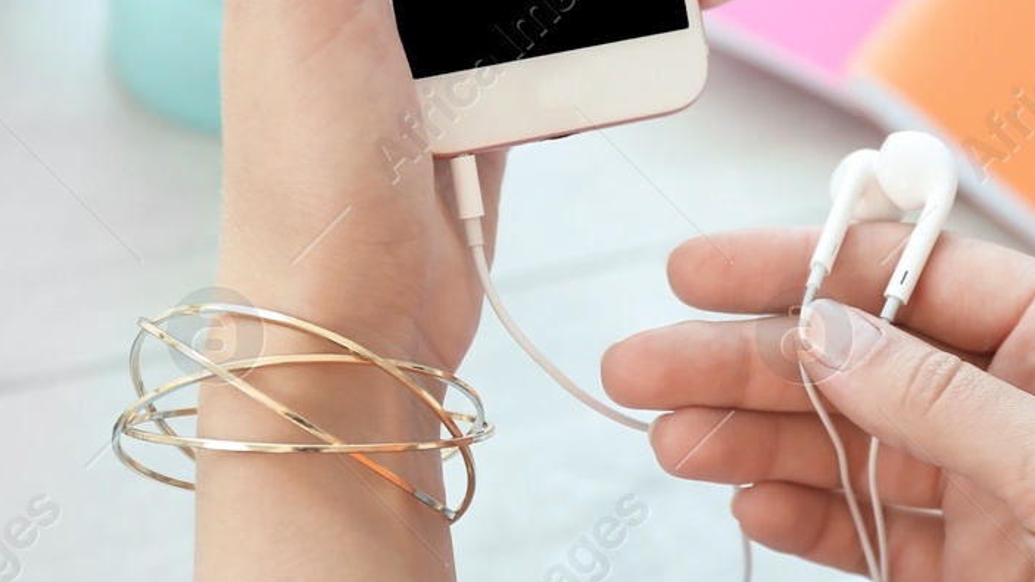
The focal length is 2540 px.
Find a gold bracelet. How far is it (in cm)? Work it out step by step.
Location: (234, 374)
Endpoints: (130, 379), (493, 430)
Apparent size = sqrt((493 - 130)^2 + (430 - 379)^2) = 367 px
Physical size ≈ 6.9 cm
Distance from the camera = focal length * physical size / apparent size = 2540 * 6.9 / 367 = 47.8 cm
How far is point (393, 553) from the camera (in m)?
0.46
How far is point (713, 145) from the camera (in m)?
0.69
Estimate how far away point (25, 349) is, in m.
0.64
